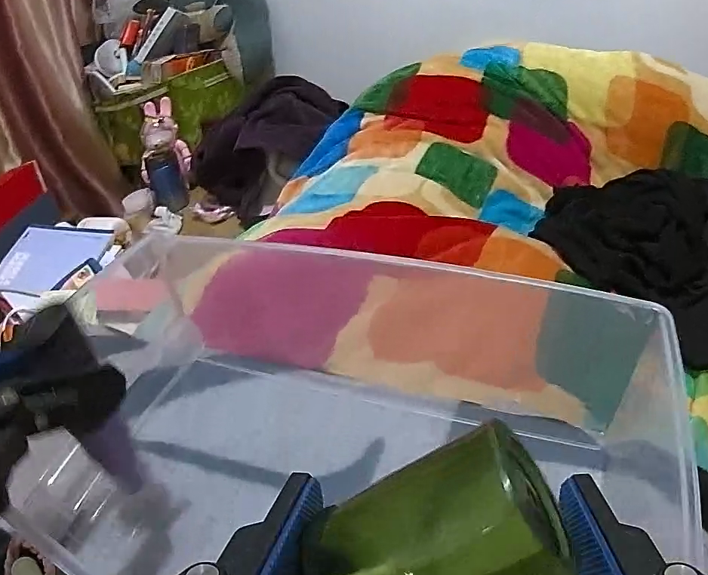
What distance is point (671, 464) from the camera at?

Point (671, 464) sits about 4.0 in away.

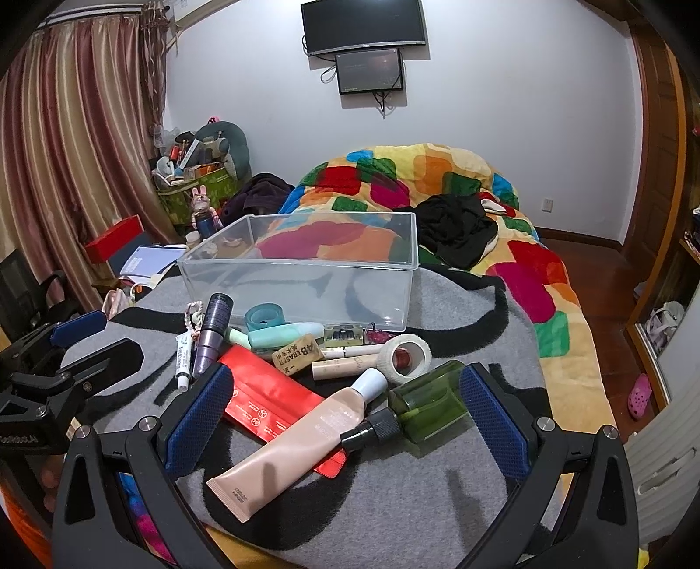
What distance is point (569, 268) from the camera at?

Point (569, 268) sits about 50.2 in away.

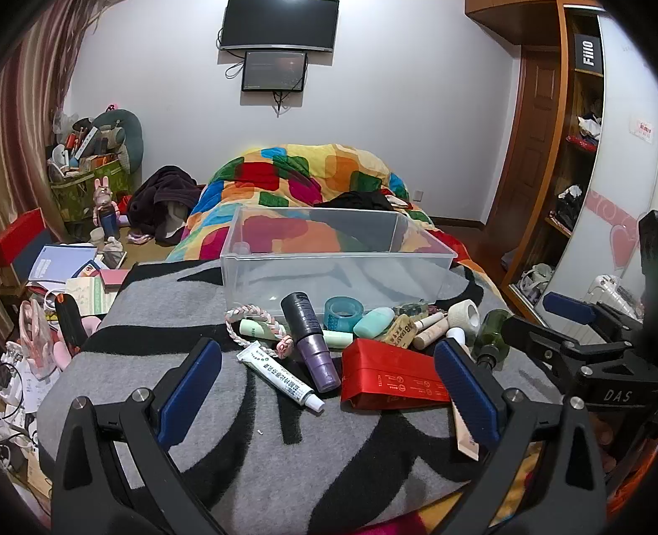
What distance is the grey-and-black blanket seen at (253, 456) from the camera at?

The grey-and-black blanket seen at (253, 456) sits about 5.1 in away.

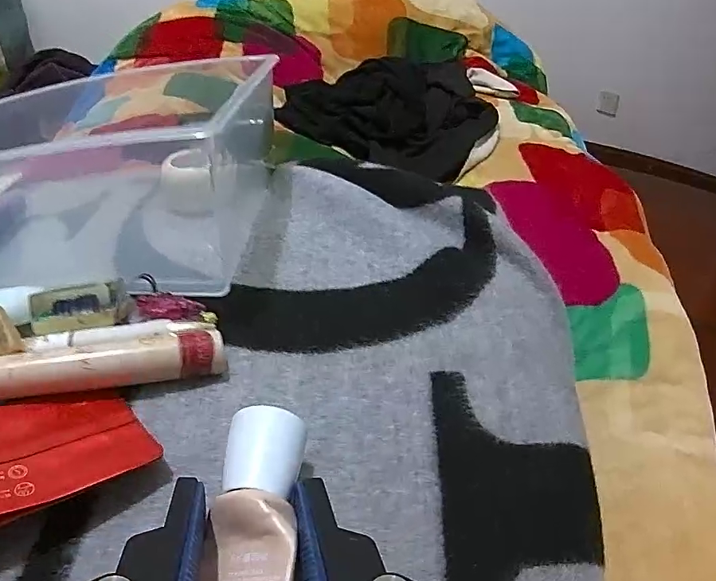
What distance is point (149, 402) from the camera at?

Point (149, 402) sits about 5.9 in away.

